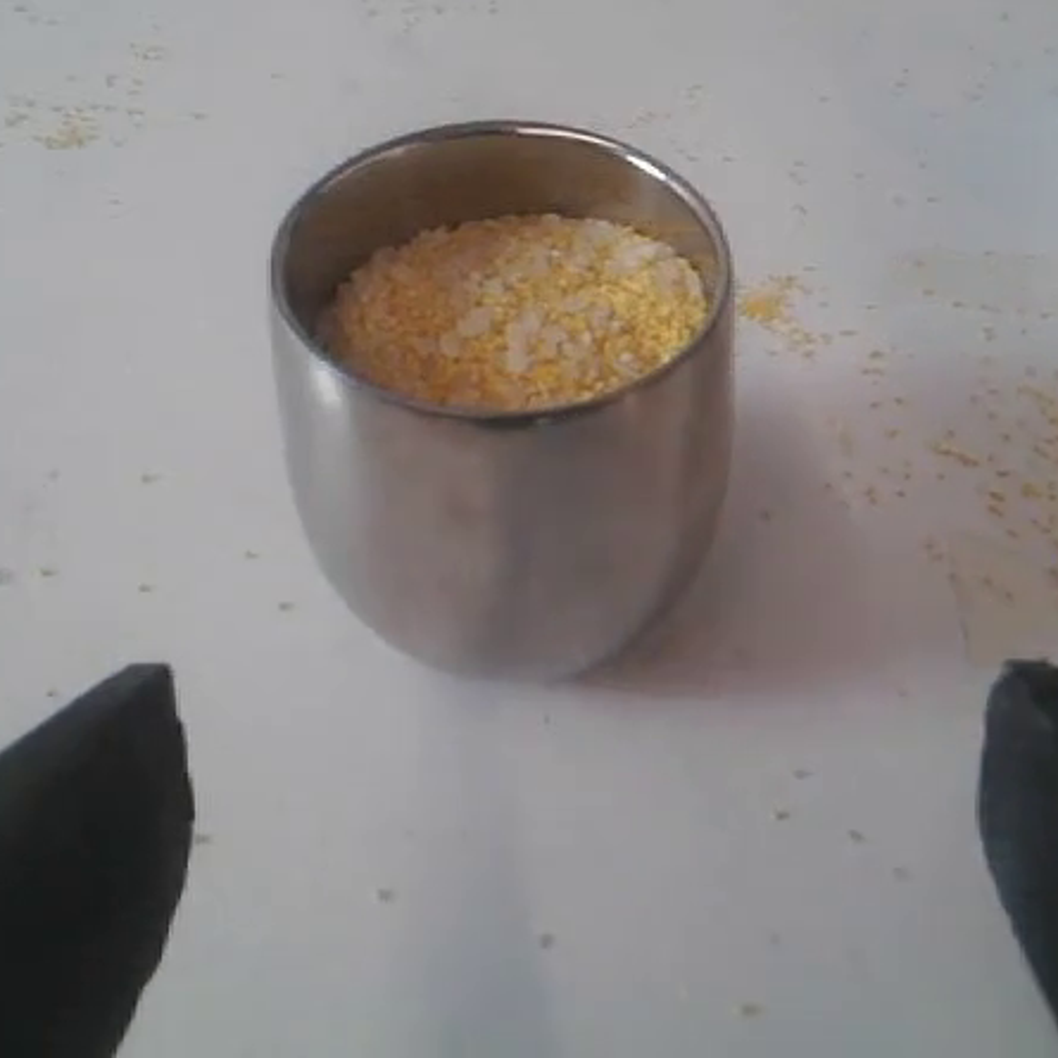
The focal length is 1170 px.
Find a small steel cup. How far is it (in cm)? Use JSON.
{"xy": [505, 545], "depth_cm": 16.0}
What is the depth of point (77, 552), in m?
0.222
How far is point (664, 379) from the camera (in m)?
0.154
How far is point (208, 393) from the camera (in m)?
0.251
